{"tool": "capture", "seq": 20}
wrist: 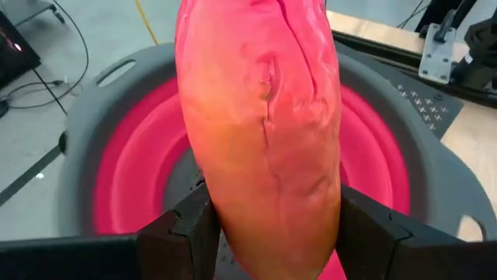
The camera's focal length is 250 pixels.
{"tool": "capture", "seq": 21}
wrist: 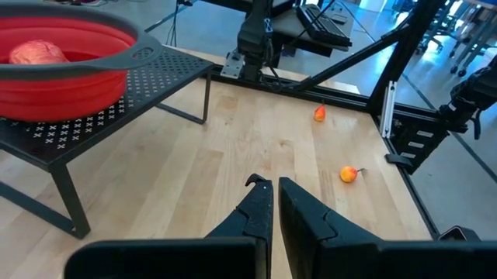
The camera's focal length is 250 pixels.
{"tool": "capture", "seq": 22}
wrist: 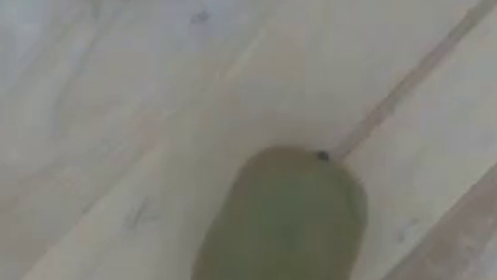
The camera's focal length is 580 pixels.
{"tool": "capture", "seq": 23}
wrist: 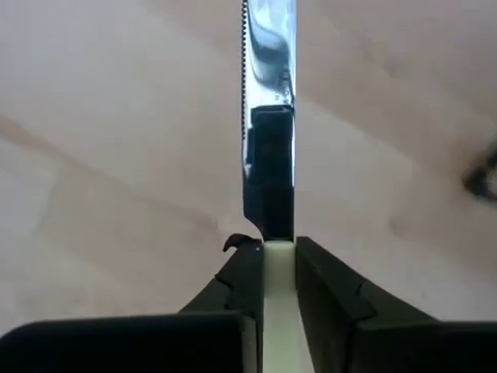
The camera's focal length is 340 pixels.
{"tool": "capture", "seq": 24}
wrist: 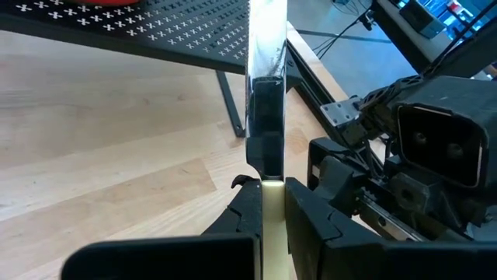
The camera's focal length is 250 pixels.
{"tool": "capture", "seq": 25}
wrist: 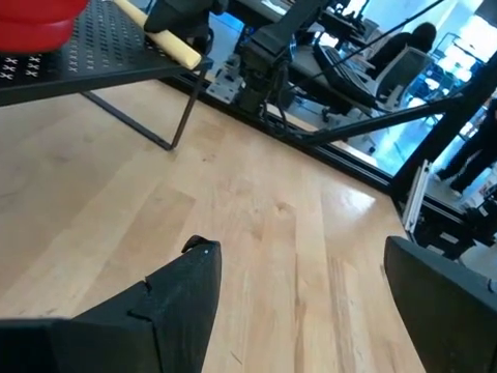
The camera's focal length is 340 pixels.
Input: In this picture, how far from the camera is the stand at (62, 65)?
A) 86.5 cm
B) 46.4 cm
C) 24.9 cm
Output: C
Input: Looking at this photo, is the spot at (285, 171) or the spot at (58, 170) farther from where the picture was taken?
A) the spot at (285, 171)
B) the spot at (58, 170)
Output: A
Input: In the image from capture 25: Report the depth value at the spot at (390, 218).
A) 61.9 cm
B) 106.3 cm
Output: A
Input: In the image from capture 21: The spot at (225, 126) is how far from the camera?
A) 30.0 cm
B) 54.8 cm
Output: B
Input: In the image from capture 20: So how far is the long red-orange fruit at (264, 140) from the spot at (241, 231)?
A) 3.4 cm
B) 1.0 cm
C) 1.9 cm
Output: A
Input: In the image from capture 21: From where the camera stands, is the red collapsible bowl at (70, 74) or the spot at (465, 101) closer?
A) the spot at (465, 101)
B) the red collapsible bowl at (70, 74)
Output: B
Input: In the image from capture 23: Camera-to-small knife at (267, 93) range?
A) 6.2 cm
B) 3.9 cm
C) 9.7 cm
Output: C
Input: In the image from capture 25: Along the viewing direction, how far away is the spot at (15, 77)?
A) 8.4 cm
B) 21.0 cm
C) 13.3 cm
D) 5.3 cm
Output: B
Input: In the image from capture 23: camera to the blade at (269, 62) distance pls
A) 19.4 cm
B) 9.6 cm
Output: B
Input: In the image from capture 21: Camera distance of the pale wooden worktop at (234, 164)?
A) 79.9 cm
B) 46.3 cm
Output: B
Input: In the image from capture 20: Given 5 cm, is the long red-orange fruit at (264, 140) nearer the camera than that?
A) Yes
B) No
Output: B
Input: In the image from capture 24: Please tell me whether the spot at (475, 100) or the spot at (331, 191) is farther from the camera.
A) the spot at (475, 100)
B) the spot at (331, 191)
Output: B
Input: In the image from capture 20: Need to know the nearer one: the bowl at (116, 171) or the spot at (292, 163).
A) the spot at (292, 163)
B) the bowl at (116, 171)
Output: A
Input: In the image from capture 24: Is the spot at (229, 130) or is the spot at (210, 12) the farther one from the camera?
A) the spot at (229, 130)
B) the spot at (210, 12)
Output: A
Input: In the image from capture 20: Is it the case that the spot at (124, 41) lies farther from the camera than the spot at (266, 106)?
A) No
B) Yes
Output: B
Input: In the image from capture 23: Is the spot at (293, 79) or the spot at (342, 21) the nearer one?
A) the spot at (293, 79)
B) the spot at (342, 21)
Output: A
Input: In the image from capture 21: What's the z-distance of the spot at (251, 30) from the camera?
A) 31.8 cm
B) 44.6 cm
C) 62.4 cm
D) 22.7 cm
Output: C
